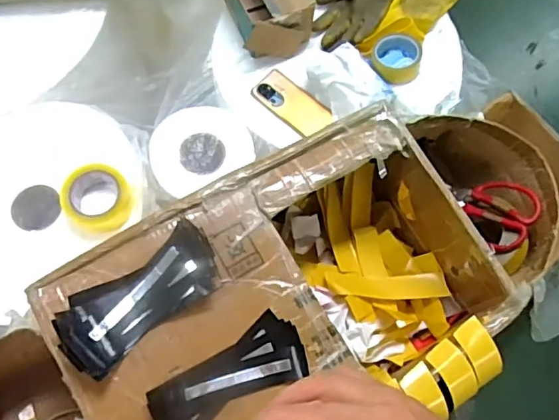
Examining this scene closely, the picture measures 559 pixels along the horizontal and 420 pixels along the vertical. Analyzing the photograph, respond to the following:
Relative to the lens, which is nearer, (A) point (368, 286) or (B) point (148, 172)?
(A) point (368, 286)

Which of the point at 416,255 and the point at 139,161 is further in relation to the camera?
the point at 139,161

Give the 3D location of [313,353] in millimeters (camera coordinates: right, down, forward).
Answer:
(37, 152, 568)

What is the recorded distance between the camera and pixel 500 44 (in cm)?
170.5

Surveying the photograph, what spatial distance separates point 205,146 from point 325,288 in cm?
40.0

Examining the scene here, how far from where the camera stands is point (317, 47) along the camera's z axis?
104.3cm

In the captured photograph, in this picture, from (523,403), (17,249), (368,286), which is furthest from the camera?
(523,403)

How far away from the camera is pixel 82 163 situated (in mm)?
951

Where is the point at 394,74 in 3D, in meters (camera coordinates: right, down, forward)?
(0.222, -0.262, 1.013)

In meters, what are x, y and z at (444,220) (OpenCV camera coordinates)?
(0.203, 0.013, 0.648)

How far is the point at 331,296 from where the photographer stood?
2.309ft

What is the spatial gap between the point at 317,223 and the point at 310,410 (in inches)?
15.56

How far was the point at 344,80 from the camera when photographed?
962mm

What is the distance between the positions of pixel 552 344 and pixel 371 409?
50.39 inches

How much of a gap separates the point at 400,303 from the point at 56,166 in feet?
2.104

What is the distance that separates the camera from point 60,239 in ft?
3.074

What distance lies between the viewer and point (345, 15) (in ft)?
3.494

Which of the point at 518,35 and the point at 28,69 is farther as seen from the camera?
the point at 518,35

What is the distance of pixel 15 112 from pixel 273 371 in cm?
69.7

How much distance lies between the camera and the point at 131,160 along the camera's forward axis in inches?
37.62

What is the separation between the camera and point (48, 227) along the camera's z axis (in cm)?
94.1

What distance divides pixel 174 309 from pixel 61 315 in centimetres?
10.7

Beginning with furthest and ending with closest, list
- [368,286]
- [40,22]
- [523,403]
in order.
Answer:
[523,403] > [40,22] > [368,286]
